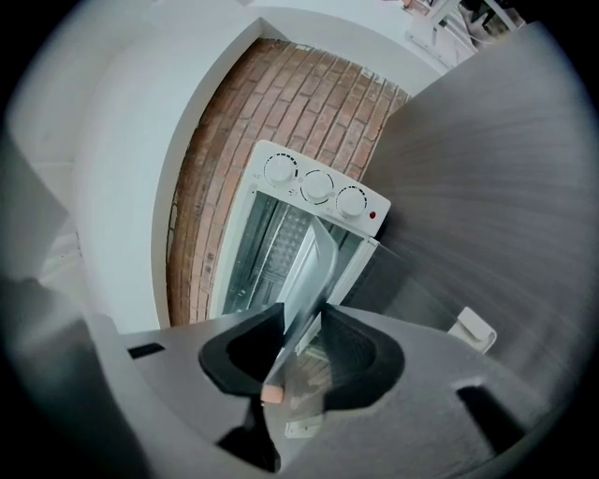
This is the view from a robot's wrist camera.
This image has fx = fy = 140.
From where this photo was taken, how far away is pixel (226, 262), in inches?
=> ~10 in
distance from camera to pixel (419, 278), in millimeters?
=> ~142 mm
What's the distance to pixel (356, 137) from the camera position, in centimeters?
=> ~45 cm
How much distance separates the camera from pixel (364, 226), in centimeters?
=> ~23 cm
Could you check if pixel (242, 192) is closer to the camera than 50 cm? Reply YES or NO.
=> YES
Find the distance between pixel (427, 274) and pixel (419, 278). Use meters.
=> ~0.01 m
